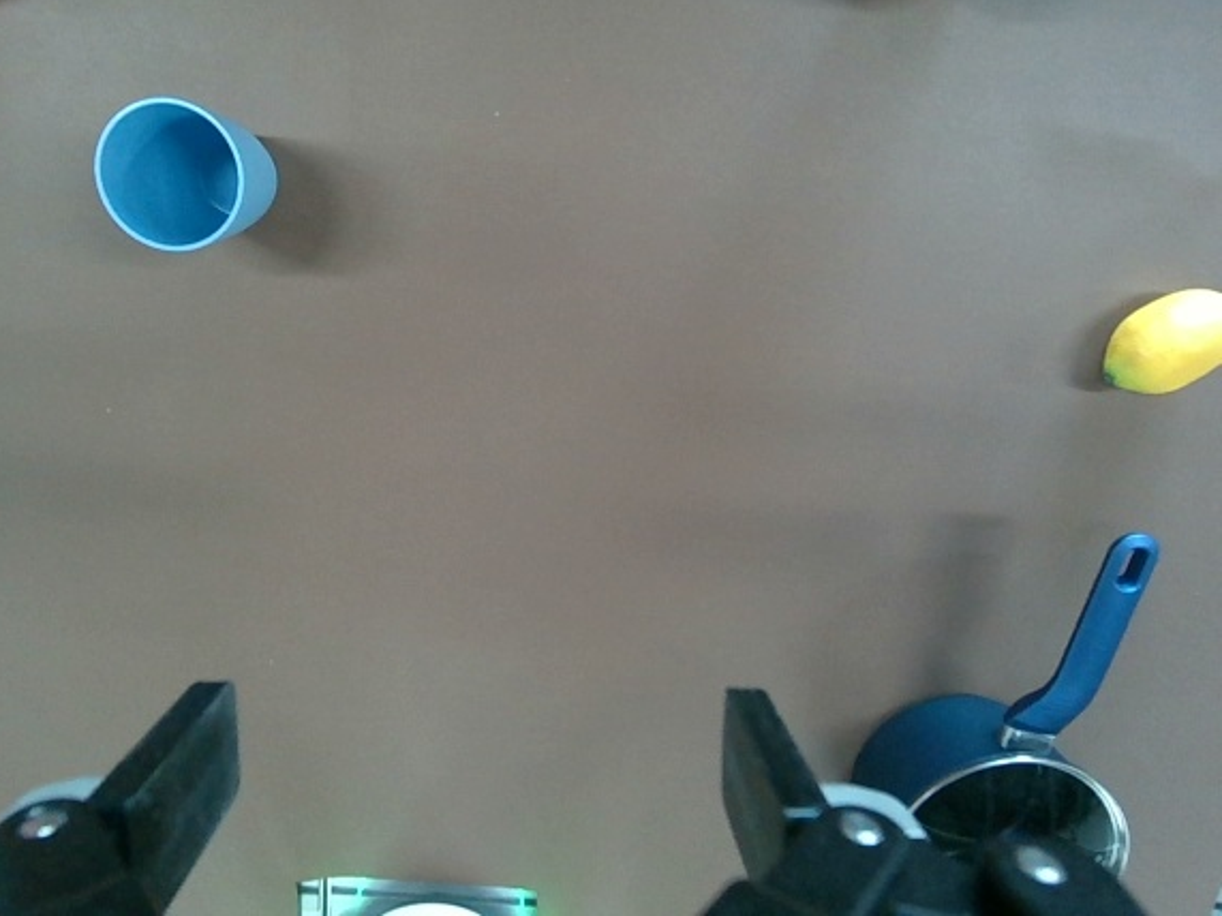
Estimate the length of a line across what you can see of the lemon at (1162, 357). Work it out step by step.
True size ~ 6.3 cm
Edges: (1162, 296), (1162, 392)
Size in the image = 392 - 296 = 96 px
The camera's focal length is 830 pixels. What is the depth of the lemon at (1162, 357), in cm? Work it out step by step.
Depth = focal length * true size / size in the image = 830 * 6.3 / 96 = 54.5 cm
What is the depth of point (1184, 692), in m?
0.646
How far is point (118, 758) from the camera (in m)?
0.649
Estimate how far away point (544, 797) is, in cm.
66.3
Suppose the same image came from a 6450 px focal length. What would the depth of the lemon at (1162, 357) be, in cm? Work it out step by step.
Depth = focal length * true size / size in the image = 6450 * 6.3 / 96 = 423.3 cm
